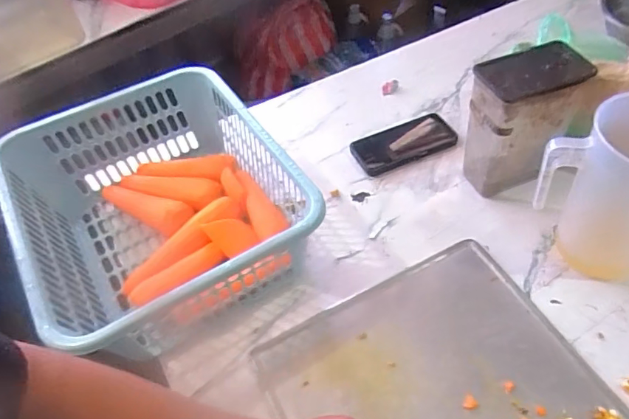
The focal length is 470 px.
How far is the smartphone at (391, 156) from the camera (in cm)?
77.1
